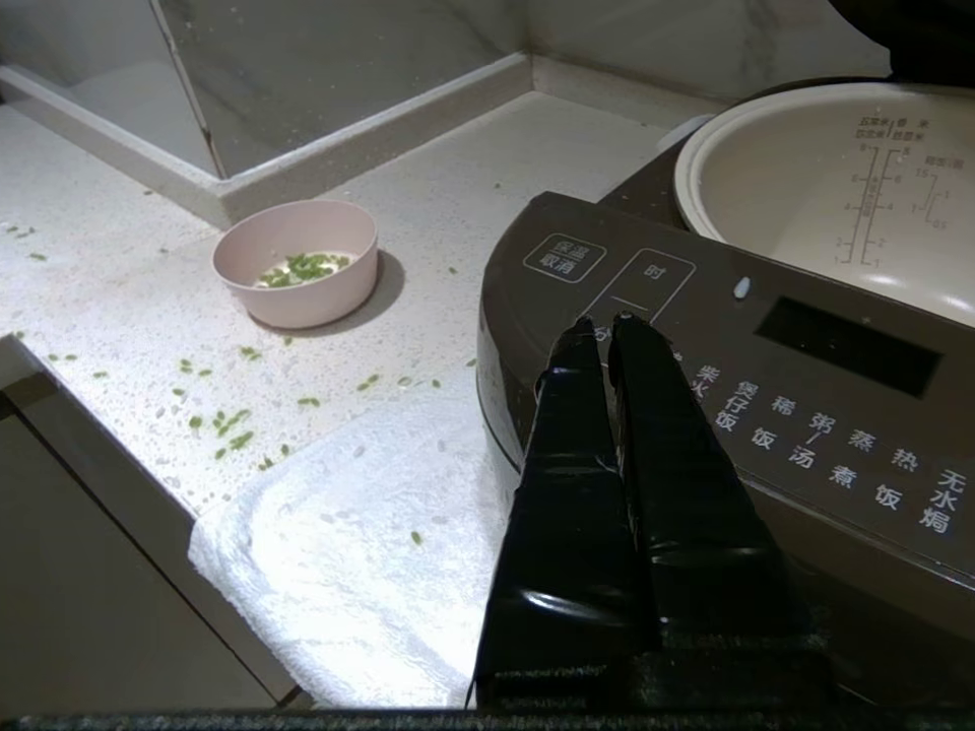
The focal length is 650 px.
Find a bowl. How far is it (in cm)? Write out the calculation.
Location: (309, 226)
Edges: (216, 273), (378, 257)
Apparent size = √((378 − 216)² + (273 − 257)²) = 163 px
Real size ≈ 12.2 cm
Depth = focal length × real size / apparent size = 650 × 12.2 / 163 = 48.7 cm
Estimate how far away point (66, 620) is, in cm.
65.0
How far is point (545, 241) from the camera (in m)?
0.203
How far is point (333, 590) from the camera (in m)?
0.327
